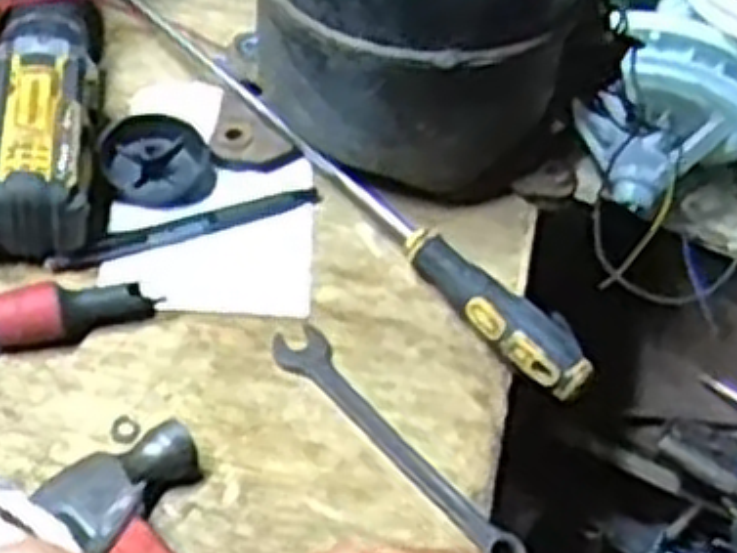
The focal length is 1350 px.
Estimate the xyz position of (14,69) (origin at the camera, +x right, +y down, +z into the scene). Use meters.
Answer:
(-0.178, -0.104, 0.670)

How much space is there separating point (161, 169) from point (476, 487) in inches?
9.33

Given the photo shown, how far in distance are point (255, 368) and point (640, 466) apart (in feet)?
1.107

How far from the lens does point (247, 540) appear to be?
0.574m

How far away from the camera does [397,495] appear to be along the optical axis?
597 millimetres

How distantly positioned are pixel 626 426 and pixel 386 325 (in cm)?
29.2

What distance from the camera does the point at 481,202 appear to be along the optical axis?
2.298ft

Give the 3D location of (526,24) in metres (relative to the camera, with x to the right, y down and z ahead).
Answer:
(0.073, -0.116, 0.616)

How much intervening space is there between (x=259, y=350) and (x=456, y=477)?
110mm

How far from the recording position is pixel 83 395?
24.12 inches

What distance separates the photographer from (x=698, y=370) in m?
0.893

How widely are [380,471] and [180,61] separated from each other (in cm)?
28.1

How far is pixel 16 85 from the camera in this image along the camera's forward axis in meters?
0.659

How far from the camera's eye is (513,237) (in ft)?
2.308

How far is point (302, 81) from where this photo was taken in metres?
0.649

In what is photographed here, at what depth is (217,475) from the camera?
59.3 centimetres

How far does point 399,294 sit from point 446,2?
0.153 metres

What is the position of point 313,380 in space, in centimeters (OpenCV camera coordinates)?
(-2.5, 4.7, 62.7)
